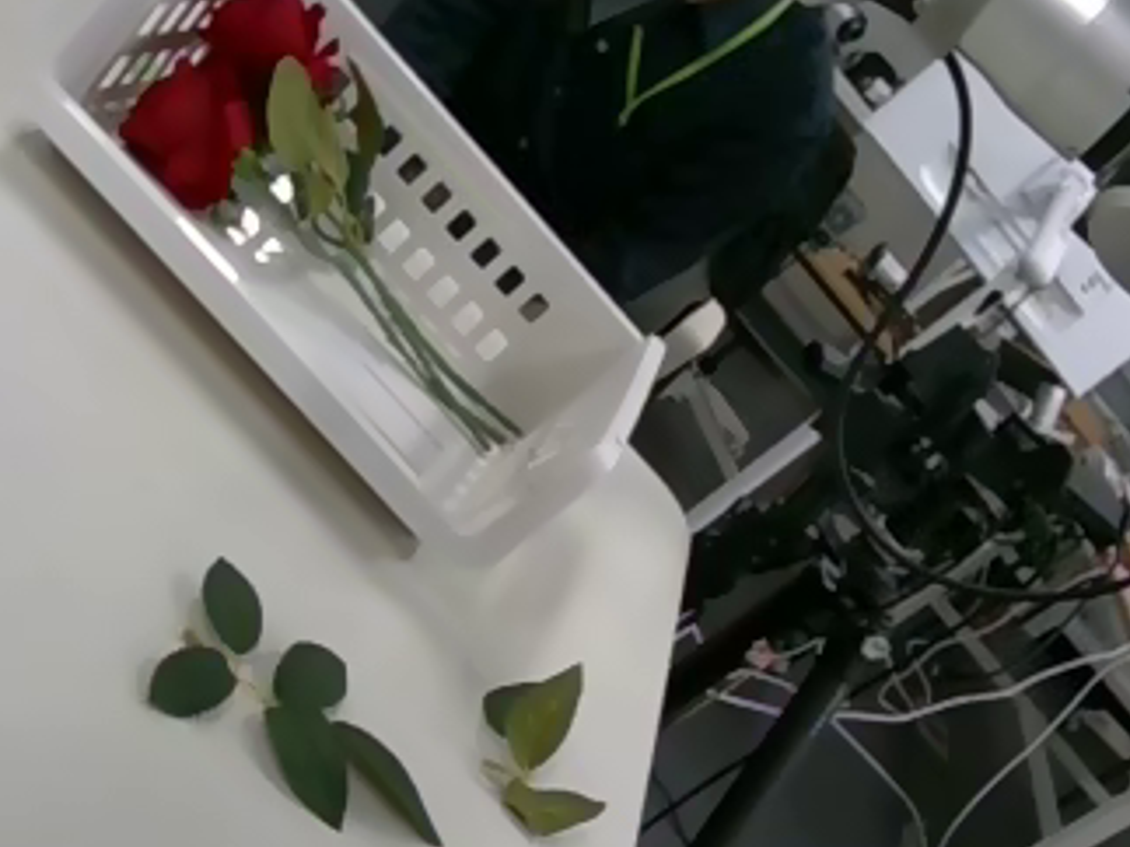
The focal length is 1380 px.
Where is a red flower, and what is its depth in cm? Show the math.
Position in the image: (197, 127)
Edge pixels: (153, 83), (233, 163)
Apparent span = √((233 − 153)² + (163 − 83)²) = 113 px
Physical span ≈ 6.0 cm
Depth = focal length × physical span ÷ apparent span = 1380 × 6.0 ÷ 113 = 73.3 cm
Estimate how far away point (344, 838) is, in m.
0.57
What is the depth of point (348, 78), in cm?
87.9
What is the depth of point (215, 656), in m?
0.57
